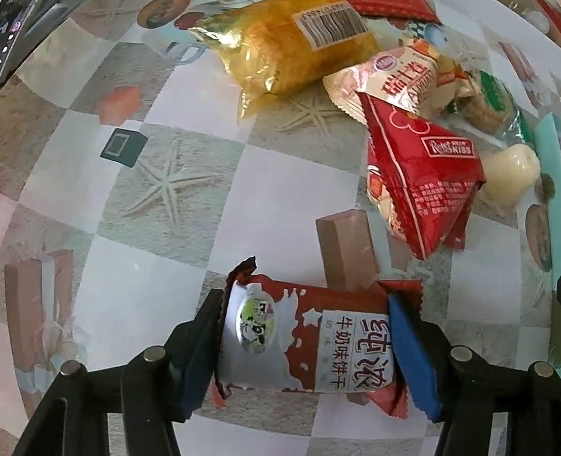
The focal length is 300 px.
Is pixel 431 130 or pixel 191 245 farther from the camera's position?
pixel 191 245

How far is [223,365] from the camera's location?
0.304ft

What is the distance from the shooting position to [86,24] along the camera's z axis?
15.4 centimetres

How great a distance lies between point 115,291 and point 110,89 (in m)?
0.12

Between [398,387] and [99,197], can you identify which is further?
[99,197]

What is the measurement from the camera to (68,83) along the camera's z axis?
147 millimetres

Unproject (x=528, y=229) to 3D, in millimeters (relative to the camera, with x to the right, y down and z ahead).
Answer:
(171, 3, 158)

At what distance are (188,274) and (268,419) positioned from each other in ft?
0.24

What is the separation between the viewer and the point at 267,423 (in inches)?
4.47

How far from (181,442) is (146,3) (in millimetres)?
296

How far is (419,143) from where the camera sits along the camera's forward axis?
0.342 feet

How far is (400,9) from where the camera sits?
0.19 metres

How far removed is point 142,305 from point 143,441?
8.3cm

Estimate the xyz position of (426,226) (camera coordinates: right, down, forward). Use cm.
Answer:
(4.9, 0.0, 9.3)

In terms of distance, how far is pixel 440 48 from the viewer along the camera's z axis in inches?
7.82

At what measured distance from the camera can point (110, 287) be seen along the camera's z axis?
124 mm

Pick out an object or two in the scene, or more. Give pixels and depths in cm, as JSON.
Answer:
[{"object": "milk biscuit packet", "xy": [307, 348], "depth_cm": 9.6}, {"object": "tabletop", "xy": [168, 184], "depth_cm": 14.0}]

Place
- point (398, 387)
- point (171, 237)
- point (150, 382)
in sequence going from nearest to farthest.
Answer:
point (150, 382) → point (398, 387) → point (171, 237)
